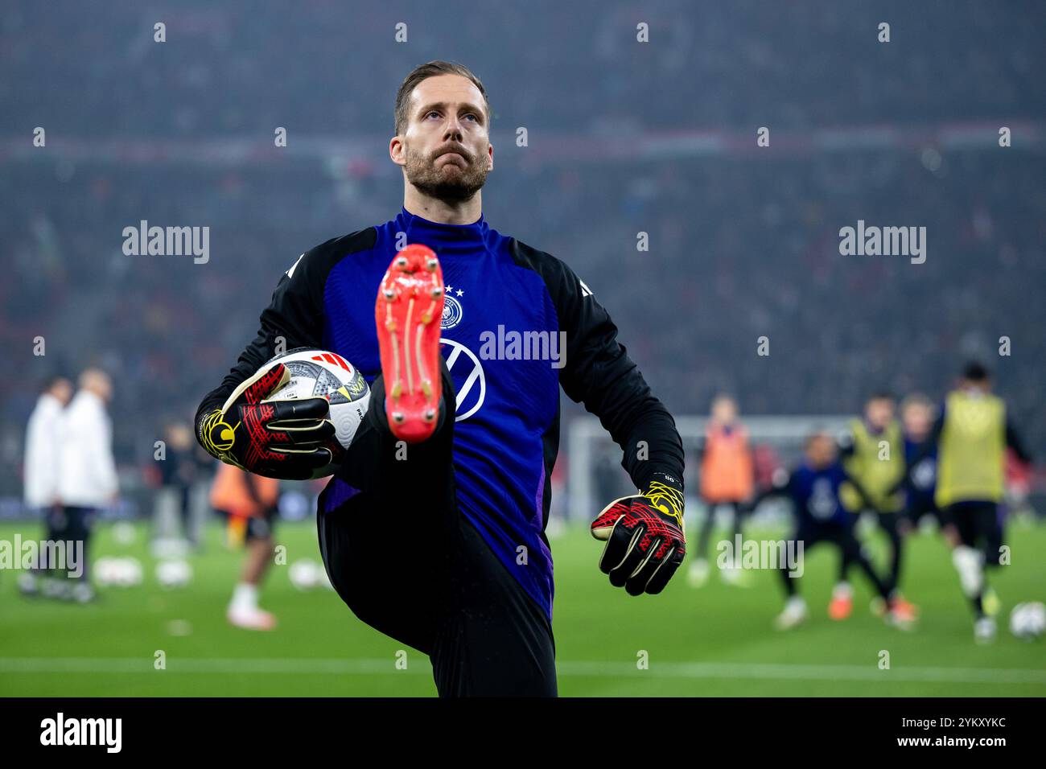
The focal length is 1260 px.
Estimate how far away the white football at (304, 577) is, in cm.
1207.0
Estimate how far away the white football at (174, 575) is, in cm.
1257.8
